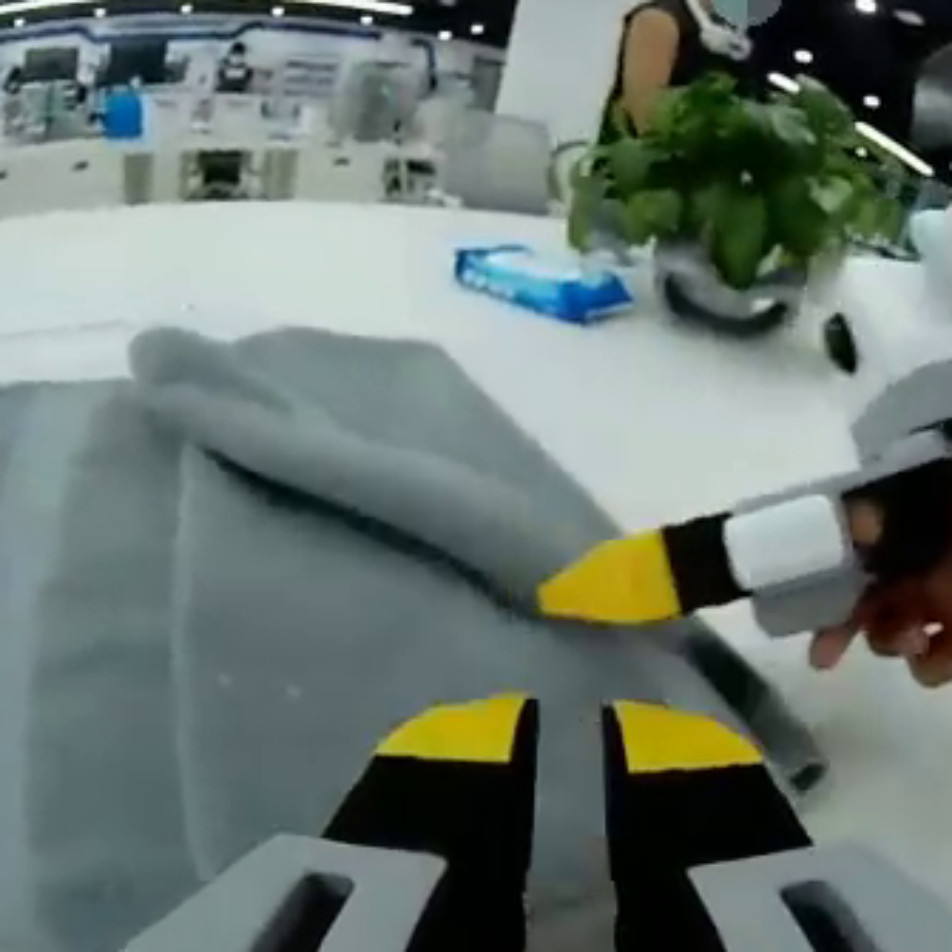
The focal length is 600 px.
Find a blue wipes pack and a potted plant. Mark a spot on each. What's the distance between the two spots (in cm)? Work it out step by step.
Blue wipes pack: at (544, 282), depth ≈ 56.5 cm
Potted plant: at (748, 188), depth ≈ 53.0 cm
Gap in the image plane ≈ 22.1 cm
Depth gap = 56.5 - 53.0 = 3.5 cm
Straight-line distance = √(gap in the image plane² + depth gap²) = √(22.1² + 3.5²) = 22.4 cm
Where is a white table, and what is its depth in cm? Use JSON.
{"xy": [336, 260], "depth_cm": 60.8}
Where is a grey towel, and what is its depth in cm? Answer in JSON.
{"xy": [194, 615], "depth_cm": 17.0}
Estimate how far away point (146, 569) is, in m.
0.187
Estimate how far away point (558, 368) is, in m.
0.456
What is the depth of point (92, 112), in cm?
312.5
